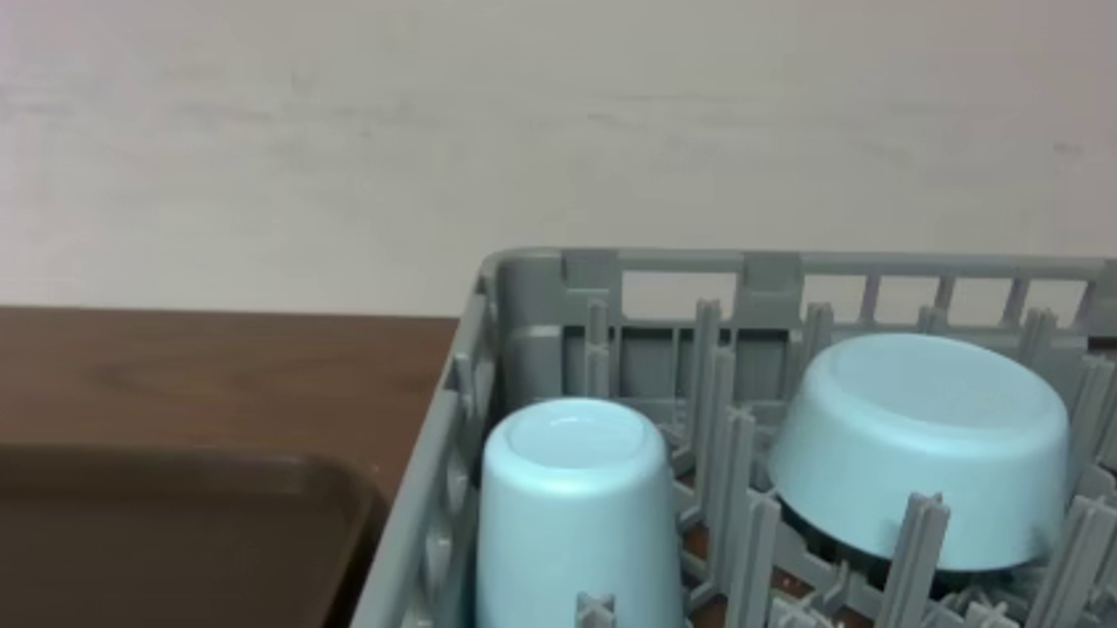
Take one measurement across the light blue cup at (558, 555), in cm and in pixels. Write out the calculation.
Real size ~ 6.4 cm
Edges: (477, 555), (678, 555)
Apparent size = 678 - 477 = 201 px
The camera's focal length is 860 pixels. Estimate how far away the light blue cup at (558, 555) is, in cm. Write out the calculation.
Distance from the camera = focal length * real size / apparent size = 860 * 6.4 / 201 = 27.4 cm
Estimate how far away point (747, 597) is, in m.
0.280
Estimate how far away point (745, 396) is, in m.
0.474
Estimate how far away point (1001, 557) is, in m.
0.303
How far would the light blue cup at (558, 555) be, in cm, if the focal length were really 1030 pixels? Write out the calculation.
Distance from the camera = focal length * real size / apparent size = 1030 * 6.4 / 201 = 32.8 cm
